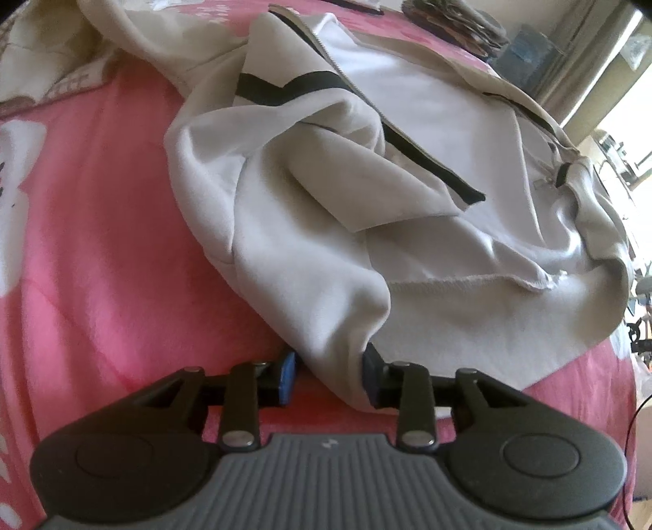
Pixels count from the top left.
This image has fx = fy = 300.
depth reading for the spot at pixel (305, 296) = 127 mm
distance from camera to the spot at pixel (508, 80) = 1196 mm
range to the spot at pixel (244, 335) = 140 mm
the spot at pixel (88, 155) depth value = 152 mm
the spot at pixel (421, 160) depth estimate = 213 mm
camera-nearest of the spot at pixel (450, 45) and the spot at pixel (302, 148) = The spot at pixel (302, 148)
